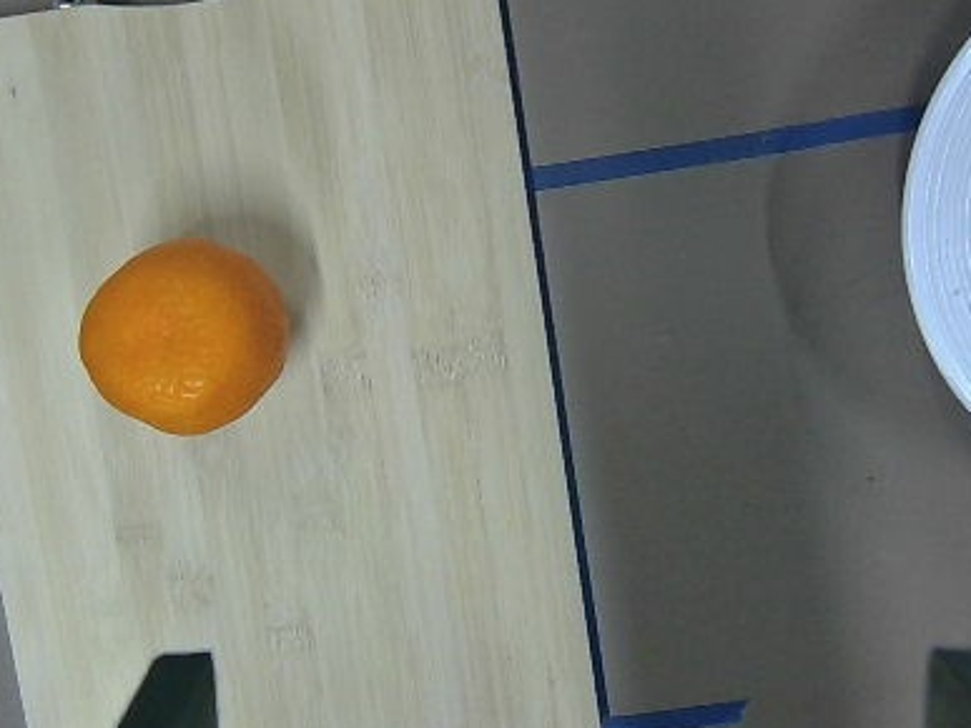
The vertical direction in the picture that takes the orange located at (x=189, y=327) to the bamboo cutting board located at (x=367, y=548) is down.
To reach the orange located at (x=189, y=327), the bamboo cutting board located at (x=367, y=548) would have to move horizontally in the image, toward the left.
